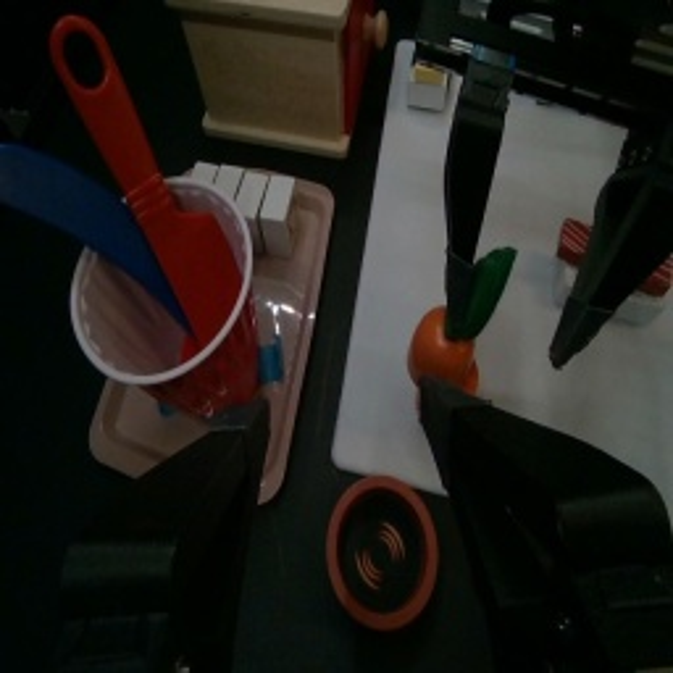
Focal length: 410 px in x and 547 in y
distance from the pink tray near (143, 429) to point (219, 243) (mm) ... 132
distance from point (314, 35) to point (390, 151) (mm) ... 109
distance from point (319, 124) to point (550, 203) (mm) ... 216
